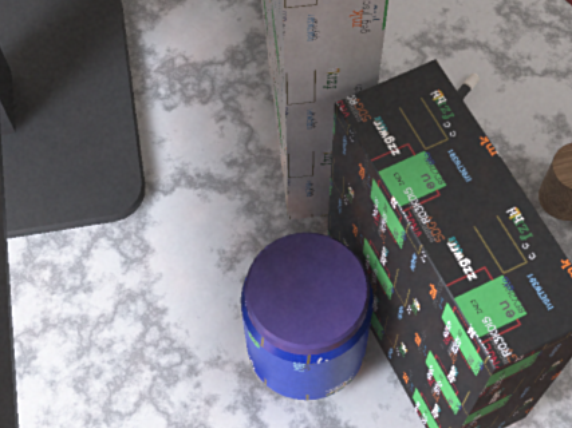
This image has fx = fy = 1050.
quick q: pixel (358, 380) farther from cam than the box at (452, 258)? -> Yep.
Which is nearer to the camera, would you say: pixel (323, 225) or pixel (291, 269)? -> pixel (291, 269)
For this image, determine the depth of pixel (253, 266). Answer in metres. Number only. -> 0.631
